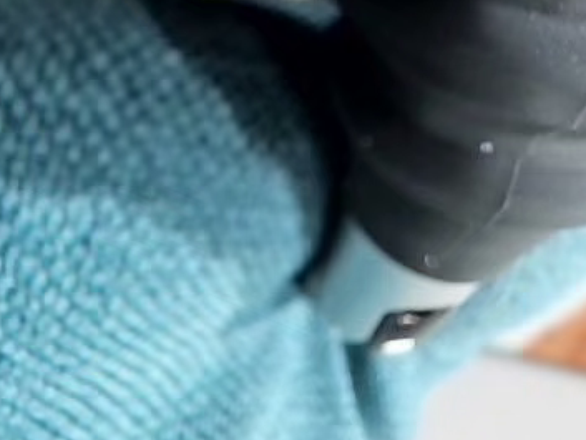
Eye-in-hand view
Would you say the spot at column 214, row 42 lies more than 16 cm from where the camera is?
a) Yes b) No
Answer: b
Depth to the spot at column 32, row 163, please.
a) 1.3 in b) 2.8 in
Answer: b
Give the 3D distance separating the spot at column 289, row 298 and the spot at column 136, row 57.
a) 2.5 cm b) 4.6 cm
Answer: b
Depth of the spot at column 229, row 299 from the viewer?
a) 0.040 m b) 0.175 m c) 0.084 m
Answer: c
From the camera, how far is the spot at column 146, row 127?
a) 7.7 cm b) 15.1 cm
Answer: a
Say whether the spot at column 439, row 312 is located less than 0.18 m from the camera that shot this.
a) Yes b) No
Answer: a
